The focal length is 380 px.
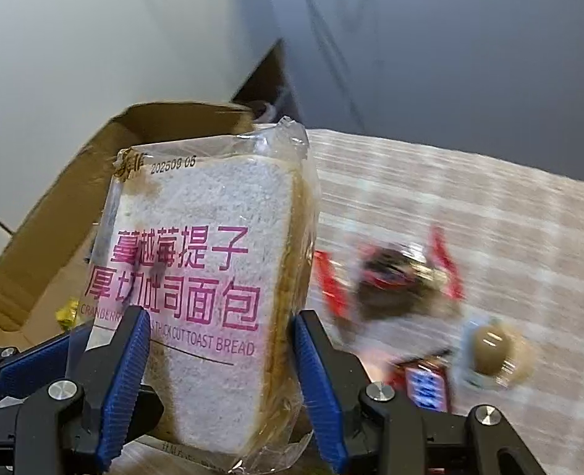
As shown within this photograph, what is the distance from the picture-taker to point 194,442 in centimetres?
10.0

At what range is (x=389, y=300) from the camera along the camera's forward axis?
0.700 ft

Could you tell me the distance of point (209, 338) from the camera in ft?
0.345

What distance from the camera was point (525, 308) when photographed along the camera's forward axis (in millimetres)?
201

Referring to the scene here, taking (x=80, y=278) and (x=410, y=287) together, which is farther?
(x=80, y=278)

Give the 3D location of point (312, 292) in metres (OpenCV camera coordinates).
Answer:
(0.014, 0.035, 0.248)

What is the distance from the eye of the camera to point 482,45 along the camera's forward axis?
1.781 feet

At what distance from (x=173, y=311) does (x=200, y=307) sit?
0.010 metres

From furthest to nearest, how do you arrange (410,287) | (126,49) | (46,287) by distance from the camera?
(126,49) > (46,287) > (410,287)

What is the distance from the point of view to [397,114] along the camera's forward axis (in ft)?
2.509

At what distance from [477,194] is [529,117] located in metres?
0.515

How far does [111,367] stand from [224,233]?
49 millimetres

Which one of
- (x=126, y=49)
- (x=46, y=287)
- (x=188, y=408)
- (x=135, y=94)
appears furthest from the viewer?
(x=135, y=94)

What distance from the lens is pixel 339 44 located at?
26.91 inches

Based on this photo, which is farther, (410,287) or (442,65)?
(442,65)

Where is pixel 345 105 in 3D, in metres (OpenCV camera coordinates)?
(0.126, -0.290, 0.812)

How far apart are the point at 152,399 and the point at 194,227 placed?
0.054 metres

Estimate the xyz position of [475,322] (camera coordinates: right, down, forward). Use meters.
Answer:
(0.112, 0.051, 0.207)

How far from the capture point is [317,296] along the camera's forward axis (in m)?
0.245

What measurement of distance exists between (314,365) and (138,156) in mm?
98

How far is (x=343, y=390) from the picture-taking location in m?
0.081

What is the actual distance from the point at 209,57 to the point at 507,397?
596 mm

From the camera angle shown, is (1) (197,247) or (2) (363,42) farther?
(2) (363,42)
